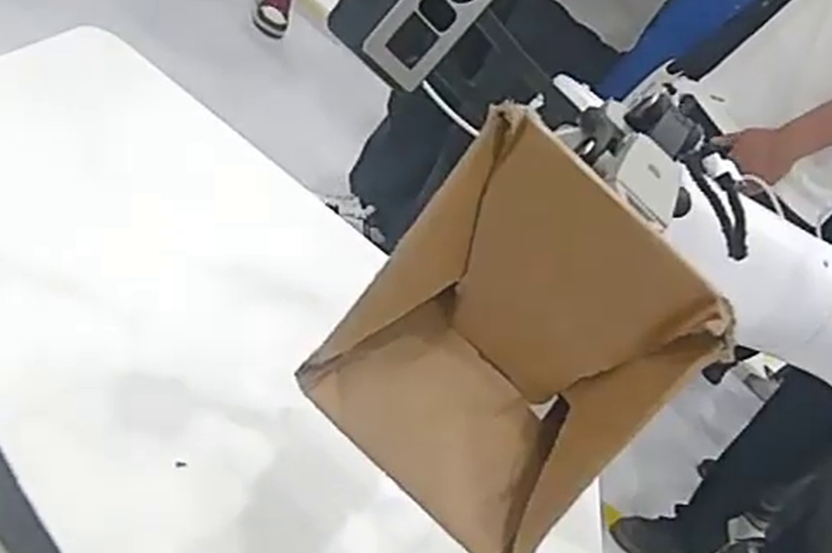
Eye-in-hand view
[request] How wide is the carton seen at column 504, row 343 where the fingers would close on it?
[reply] Edge to edge, the carton seen at column 504, row 343 spans 87mm.
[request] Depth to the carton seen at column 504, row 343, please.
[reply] The distance between the lens and the carton seen at column 504, row 343 is 218mm.
